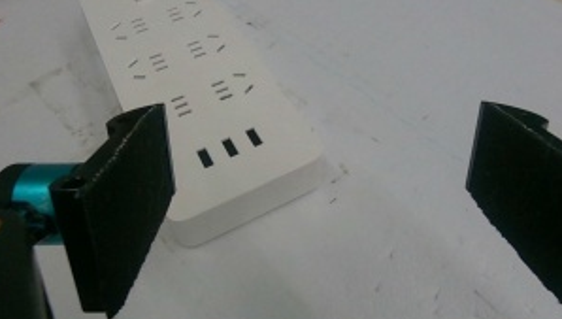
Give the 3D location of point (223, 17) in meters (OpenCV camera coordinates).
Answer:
(-0.039, -0.097, 0.279)

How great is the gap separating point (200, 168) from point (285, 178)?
0.043 m

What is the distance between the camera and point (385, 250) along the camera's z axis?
21.0 cm

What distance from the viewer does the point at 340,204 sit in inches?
8.92

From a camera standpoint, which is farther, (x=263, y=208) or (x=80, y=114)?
(x=80, y=114)

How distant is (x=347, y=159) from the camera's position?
0.244 meters

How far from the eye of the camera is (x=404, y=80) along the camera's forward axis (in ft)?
0.925

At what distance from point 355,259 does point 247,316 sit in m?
0.060

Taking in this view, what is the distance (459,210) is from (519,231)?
0.450 ft

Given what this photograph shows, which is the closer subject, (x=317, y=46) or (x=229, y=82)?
(x=229, y=82)

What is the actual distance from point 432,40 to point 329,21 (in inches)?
3.18

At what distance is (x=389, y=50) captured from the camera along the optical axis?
30.1 centimetres

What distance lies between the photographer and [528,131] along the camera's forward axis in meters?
0.089

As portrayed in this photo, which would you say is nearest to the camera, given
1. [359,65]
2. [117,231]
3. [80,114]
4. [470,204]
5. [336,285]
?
[117,231]

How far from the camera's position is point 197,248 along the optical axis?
21.4cm

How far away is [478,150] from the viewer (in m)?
0.110

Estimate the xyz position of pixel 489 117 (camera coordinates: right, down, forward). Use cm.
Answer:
(5.3, -1.1, 10.2)

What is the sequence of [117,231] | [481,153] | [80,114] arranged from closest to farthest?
[117,231]
[481,153]
[80,114]

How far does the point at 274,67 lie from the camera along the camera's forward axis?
29.3cm

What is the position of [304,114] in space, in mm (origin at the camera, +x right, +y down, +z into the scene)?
(15, -30, 266)

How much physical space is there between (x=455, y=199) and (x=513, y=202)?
140mm

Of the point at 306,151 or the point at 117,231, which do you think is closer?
the point at 117,231

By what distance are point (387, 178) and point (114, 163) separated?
18.0 centimetres
